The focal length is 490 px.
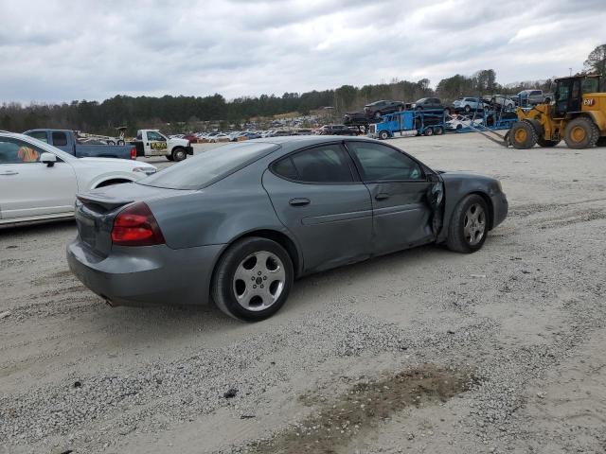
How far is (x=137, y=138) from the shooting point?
29.7 m

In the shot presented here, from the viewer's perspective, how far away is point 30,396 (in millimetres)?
2996

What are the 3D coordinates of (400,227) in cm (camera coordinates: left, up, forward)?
(-97, 0, 486)

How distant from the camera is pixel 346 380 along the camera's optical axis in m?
3.02

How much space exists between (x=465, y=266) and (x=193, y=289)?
295cm

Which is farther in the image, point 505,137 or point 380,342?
point 505,137

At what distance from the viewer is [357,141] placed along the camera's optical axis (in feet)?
15.7

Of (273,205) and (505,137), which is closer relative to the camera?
(273,205)

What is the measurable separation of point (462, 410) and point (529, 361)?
76 centimetres

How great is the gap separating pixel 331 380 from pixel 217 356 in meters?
0.88

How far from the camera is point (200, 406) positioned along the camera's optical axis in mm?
2836

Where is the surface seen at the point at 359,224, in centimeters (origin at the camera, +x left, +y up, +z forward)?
(-52, 2, 451)

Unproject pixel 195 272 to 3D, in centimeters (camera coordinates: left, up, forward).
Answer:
(79, -34, 359)

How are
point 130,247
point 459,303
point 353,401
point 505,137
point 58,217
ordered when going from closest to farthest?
point 353,401
point 130,247
point 459,303
point 58,217
point 505,137

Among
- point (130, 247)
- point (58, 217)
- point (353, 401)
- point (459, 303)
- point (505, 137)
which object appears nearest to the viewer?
point (353, 401)

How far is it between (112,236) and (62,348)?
93 cm

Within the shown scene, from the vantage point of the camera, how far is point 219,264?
12.1 feet

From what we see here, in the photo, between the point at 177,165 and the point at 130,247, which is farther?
the point at 177,165

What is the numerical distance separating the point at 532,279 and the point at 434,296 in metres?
1.08

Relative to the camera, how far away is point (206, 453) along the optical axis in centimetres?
243

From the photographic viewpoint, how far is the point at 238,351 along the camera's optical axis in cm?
347

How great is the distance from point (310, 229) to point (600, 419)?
7.93 feet

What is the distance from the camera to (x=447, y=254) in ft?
18.2
